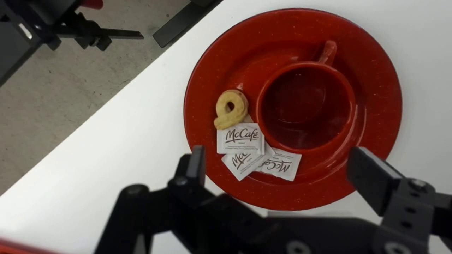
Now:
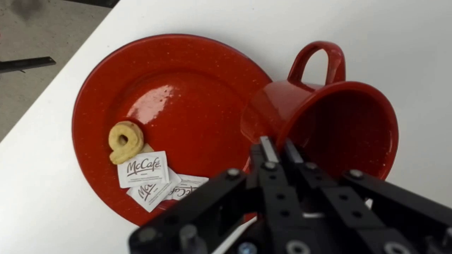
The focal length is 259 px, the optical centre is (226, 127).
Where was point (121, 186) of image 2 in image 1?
[218, 151]
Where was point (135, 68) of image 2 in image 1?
[258, 39]
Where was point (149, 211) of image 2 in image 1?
[239, 179]
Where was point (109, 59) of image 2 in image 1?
[237, 28]
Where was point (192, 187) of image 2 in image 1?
[283, 162]
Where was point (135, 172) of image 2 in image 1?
[233, 140]
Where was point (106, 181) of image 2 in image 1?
[205, 145]
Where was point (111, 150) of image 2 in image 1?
[216, 116]
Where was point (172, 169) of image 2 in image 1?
[267, 142]
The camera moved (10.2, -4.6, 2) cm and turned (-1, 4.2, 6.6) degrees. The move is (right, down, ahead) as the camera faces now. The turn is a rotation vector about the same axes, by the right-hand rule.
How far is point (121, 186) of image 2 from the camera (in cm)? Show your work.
In image 1: (218, 151)
Lens distortion: small
With the camera's turn undone = (218, 151) rotated by (1, -4.2, -6.6) degrees = (202, 148)
Shift in x = 202 − 121 = 81 px
Pixels from centre = 202 − 226 = -24 px
Depth = (focal length × move right − pixels from centre × move ahead) / shift = (259 × 10.2 − (-24) × 2) / 81 = (2641.8 − (-48)) / 81 = 2689.8 / 81 = 33.2 cm
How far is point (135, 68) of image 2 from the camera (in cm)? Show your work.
In image 1: (258, 39)
Lens distortion: small
With the camera's turn undone = (258, 39) rotated by (1, -4.2, -6.6) degrees = (228, 32)
Shift in x = 228 − 135 = 93 px
Pixels from centre = 228 − 226 = 2 px
Depth = (focal length × move right − pixels from centre × move ahead) / shift = (259 × 10.2 − 2 × 2) / 93 = (2641.8 − 4) / 93 = 2637.8 / 93 = 28.4 cm
